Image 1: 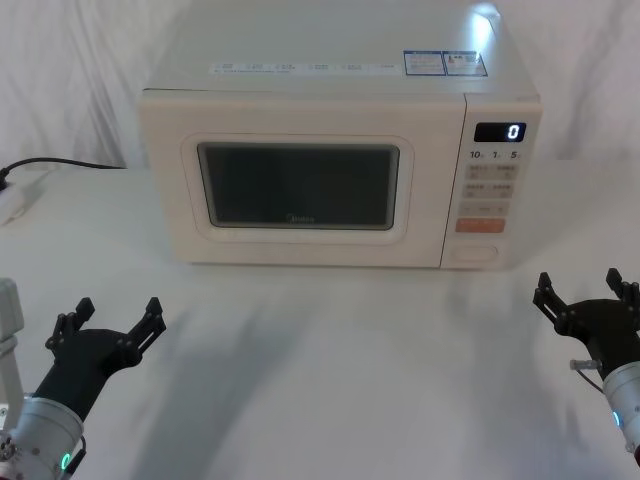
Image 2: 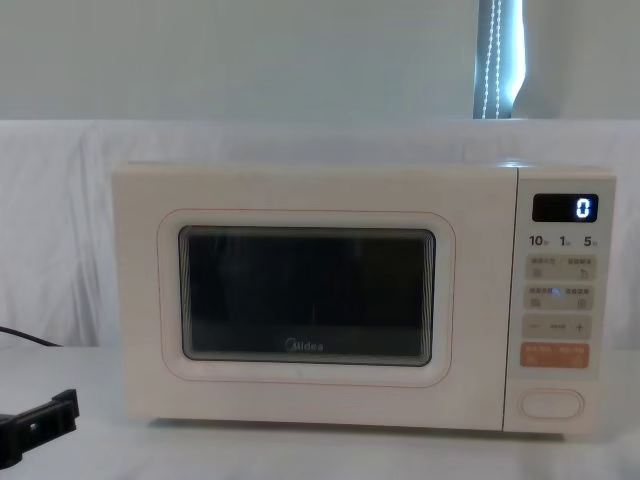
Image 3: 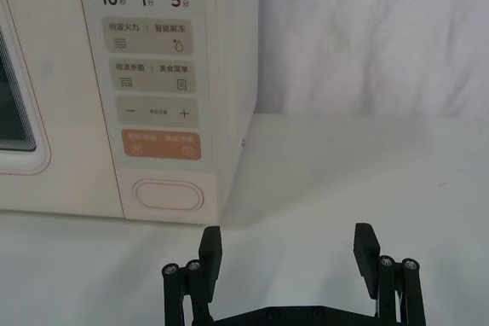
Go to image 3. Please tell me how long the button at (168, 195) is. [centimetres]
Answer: 5.7
